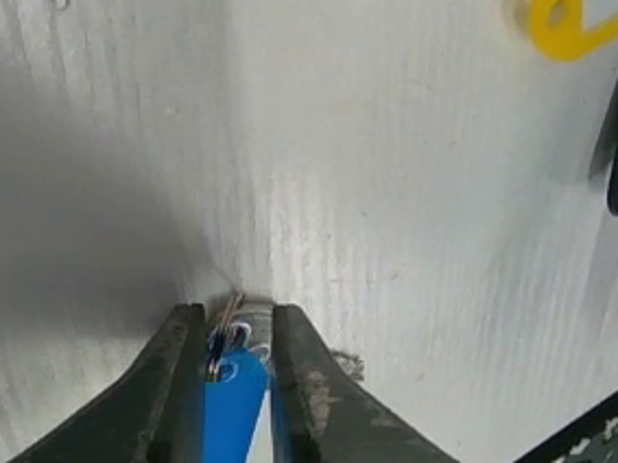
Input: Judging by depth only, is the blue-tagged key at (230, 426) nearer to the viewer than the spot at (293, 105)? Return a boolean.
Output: False
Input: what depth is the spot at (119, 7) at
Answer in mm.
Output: The depth is 111 mm.
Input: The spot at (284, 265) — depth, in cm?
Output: Roughly 15.8 cm from the viewpoint.
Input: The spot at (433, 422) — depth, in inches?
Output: I'd estimate 9.0 in.
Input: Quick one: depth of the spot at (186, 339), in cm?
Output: 12.1 cm from the camera.
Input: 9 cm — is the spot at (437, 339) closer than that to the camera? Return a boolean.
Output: False
